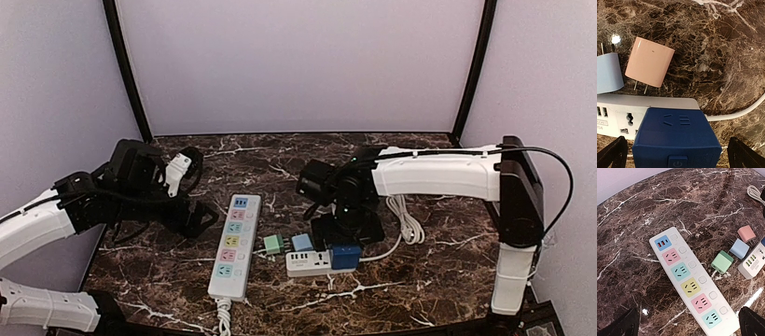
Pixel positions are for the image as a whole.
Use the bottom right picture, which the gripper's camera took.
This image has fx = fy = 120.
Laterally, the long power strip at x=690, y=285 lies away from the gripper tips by 3 mm right.
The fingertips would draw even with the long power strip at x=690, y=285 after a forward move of 141 mm.
